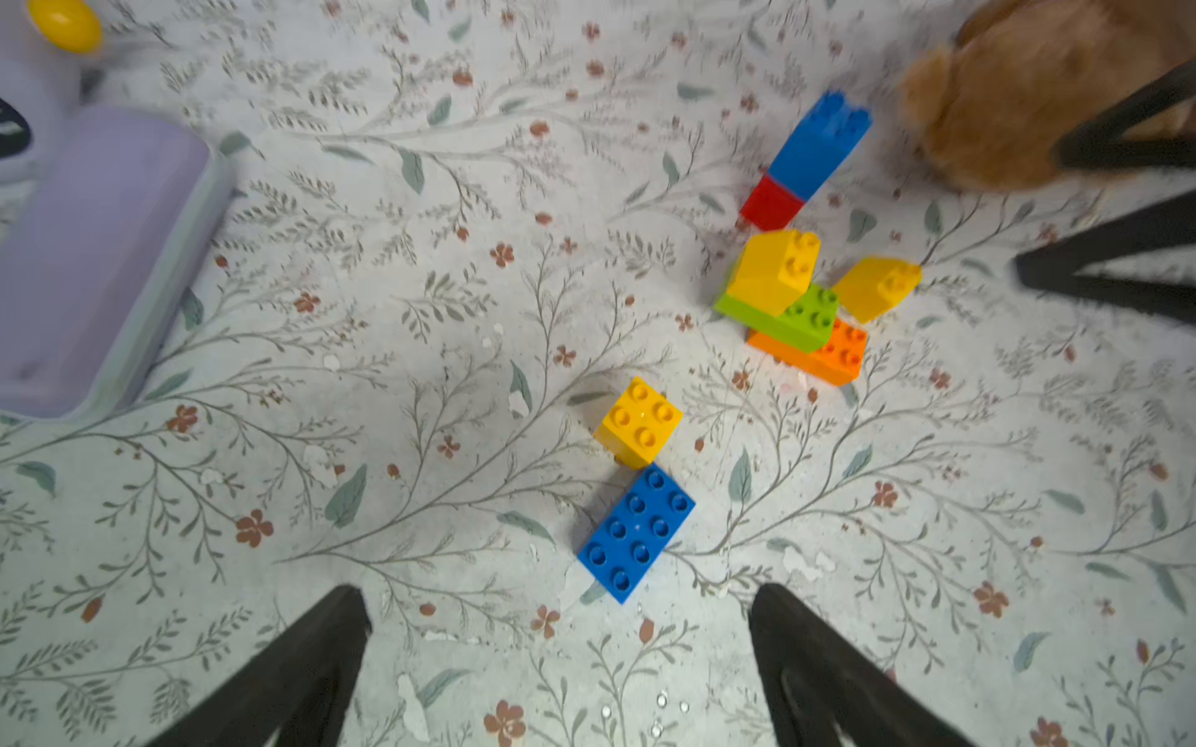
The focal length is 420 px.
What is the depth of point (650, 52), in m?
0.341
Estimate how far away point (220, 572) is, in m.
0.217
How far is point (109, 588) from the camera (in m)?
0.213
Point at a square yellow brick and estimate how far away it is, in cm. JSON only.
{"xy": [641, 421], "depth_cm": 21.7}
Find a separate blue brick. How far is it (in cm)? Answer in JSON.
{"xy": [628, 540], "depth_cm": 21.5}
